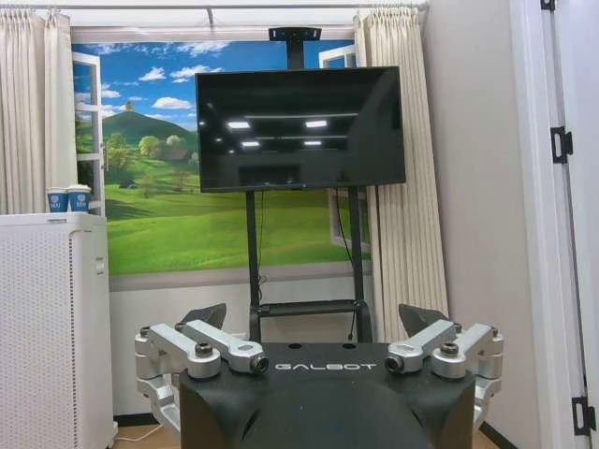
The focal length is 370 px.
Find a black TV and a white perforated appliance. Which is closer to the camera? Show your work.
Black TV: at (299, 127), depth ≈ 170.8 cm
White perforated appliance: at (51, 327), depth ≈ 138.0 cm
Compare the depths: 138.0 < 170.8
Closer: white perforated appliance
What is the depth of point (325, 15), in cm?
196.7
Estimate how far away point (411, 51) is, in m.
1.898
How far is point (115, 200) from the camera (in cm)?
188.7
